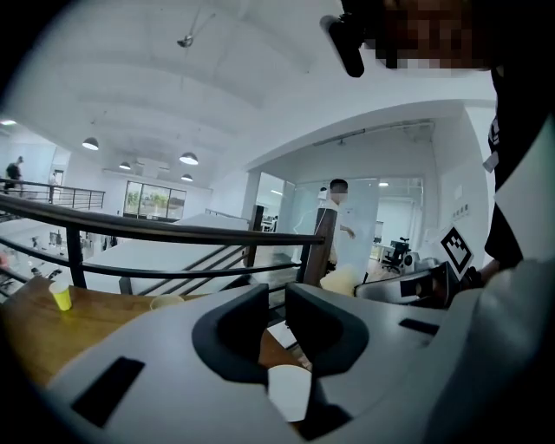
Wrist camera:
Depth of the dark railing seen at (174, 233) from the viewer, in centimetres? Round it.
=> About 45 cm.
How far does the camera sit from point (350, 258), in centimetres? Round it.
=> About 289 cm.
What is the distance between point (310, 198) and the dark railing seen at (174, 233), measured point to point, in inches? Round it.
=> About 149 in.
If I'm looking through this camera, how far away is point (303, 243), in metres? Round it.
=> About 1.01 m.
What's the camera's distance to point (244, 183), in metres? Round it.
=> About 3.49 m.
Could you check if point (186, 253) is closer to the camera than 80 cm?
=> Nope.
